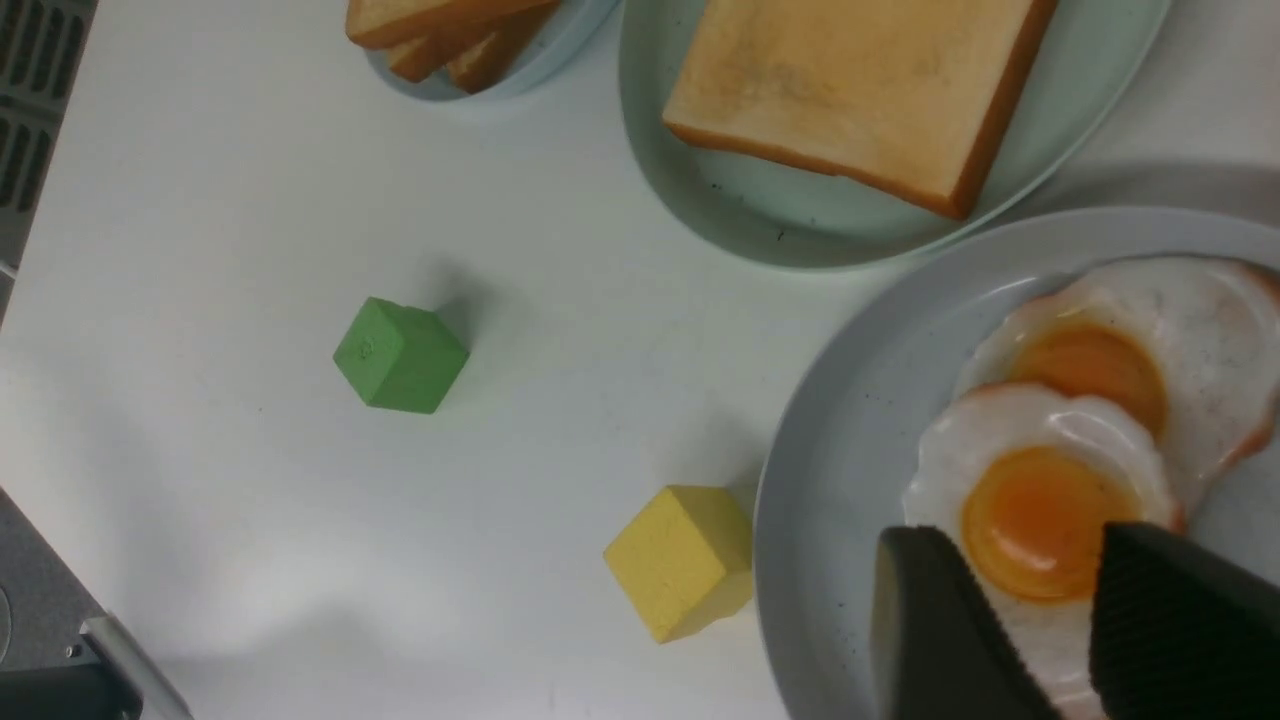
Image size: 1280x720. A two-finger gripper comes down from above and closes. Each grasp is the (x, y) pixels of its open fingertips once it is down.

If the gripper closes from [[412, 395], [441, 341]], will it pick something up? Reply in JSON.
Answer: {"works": false, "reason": "too_narrow"}

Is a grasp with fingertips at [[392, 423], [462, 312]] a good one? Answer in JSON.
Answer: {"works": true}

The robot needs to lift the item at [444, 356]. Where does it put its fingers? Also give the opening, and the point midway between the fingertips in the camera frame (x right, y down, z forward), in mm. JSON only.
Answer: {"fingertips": [[391, 428], [452, 294]], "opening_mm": 67, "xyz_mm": [-104, -6, 400]}

